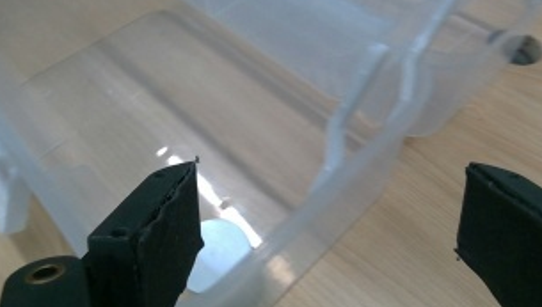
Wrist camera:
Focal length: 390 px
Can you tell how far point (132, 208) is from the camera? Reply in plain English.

Point (132, 208) is at a depth of 80 millimeters.

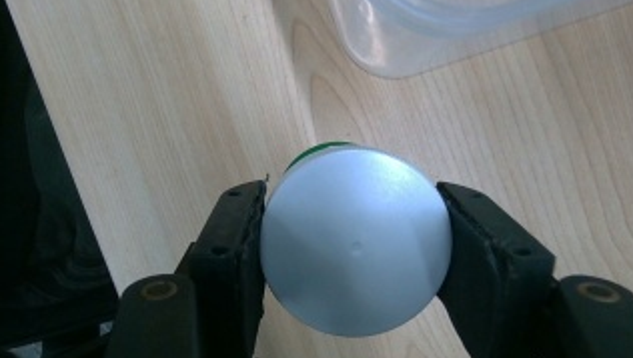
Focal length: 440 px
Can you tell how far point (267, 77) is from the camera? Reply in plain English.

Point (267, 77) is at a depth of 219 millimeters.

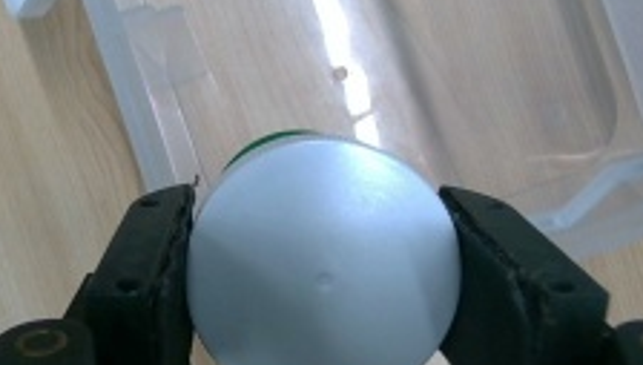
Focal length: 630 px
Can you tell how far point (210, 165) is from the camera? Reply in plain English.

Point (210, 165) is at a depth of 261 millimeters.

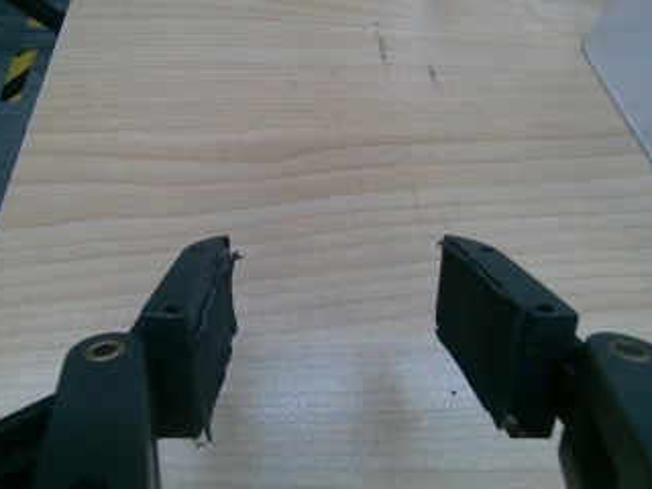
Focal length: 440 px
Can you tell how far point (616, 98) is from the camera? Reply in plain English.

Point (616, 98) is at a depth of 206 millimeters.

